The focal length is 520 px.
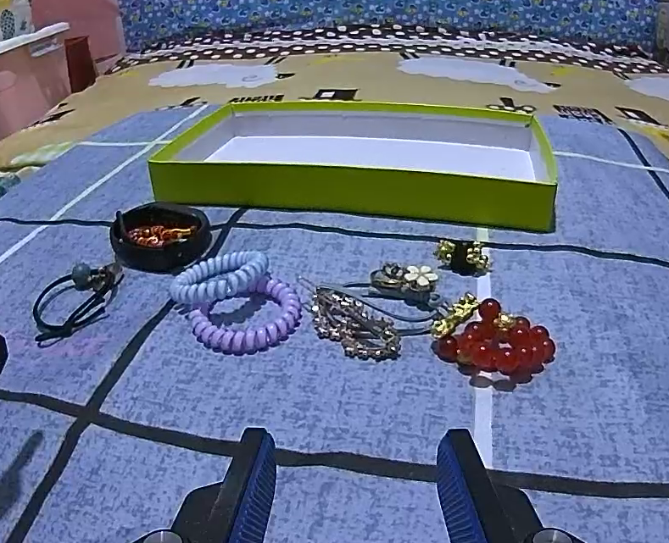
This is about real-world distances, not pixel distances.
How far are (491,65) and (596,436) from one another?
1.100m

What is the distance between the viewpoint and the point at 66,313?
0.852 feet

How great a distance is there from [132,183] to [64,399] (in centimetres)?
25.3

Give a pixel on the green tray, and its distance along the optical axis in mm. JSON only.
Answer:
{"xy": [357, 191], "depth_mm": 325}

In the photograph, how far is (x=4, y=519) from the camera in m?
0.149

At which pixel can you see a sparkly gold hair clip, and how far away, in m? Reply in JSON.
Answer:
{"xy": [357, 326], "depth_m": 0.236}

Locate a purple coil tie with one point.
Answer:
(244, 315)

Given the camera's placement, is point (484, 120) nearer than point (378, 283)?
No

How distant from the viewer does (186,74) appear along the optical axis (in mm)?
1121

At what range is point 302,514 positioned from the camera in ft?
0.514

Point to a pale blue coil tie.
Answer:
(221, 275)

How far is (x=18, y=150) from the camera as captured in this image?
0.742 metres

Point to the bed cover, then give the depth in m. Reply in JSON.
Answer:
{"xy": [611, 423], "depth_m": 0.178}

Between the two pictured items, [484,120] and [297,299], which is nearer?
[297,299]

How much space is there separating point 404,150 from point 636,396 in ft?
0.954

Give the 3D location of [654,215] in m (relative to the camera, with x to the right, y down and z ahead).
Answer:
(0.228, -0.044, 0.323)

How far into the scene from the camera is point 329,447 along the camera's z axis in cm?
17.9

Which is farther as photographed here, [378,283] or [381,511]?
[378,283]

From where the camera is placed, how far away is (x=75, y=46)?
131.7 centimetres

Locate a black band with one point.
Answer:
(159, 237)

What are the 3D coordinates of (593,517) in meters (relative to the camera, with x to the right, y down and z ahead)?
(0.087, 0.081, 0.146)

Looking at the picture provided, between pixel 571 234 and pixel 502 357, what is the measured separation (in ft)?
0.459

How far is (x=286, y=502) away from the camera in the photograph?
0.527 ft
